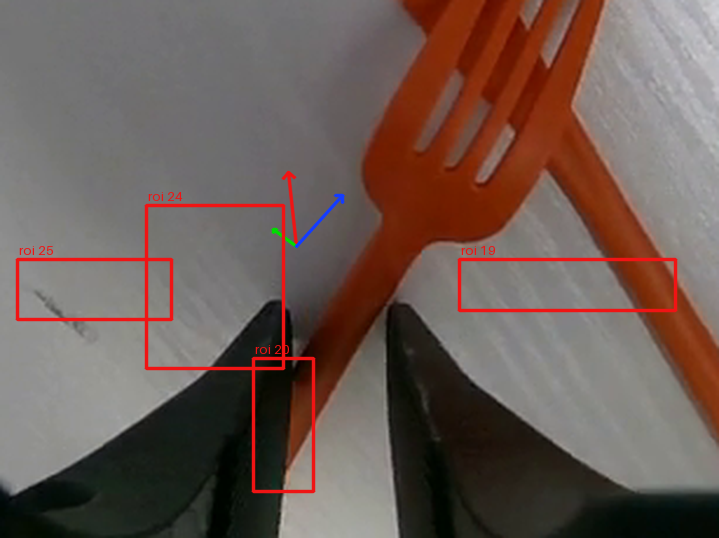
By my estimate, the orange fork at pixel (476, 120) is 13.6 centimetres from the camera.
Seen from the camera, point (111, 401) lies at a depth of 16.7 centimetres.
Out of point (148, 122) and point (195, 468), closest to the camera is point (195, 468).
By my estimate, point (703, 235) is 14.6 centimetres from the camera.
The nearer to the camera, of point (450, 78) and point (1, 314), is point (450, 78).
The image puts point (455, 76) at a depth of 13.3 centimetres.
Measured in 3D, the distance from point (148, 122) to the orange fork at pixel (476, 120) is 5.2 centimetres.
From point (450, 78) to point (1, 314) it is 8.9 centimetres.
